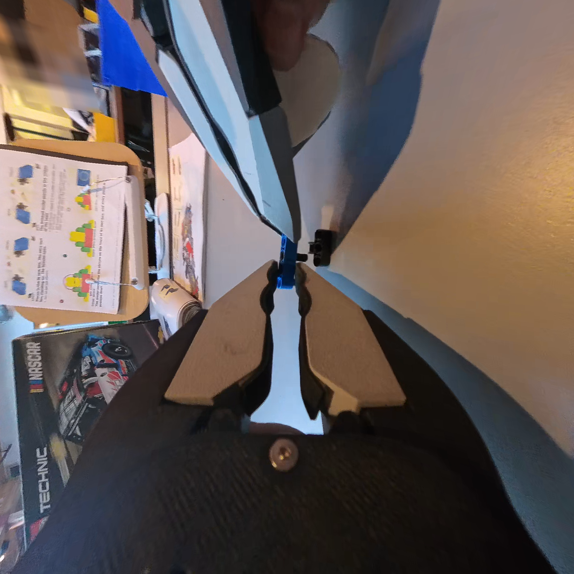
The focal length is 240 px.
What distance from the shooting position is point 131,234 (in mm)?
449

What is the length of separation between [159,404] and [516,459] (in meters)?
0.121

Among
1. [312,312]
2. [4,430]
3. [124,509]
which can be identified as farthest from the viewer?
[4,430]

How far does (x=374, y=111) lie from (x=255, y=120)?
0.238ft

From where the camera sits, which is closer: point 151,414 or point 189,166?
point 151,414

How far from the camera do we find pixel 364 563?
0.123ft

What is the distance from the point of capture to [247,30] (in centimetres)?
7.0

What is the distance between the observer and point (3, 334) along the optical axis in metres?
4.740

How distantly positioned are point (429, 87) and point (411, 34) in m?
0.027

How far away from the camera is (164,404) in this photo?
63 mm

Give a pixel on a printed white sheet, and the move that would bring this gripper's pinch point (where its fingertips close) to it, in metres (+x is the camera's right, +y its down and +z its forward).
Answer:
(62, 233), offset (-0.422, -0.086, 0.300)

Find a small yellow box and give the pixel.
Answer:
[104, 126]

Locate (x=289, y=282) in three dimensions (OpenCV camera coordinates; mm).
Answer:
(1, -3, 141)

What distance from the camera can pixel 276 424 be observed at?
20.3cm

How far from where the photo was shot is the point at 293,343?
190mm

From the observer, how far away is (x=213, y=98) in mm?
94

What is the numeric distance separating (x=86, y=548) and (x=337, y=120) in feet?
0.602

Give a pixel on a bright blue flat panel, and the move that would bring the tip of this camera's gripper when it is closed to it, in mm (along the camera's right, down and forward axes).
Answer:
(124,56), offset (-231, -313, 190)

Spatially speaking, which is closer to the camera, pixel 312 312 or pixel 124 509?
pixel 124 509

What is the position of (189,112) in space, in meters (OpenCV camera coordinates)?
(-0.048, -0.086, 0.120)
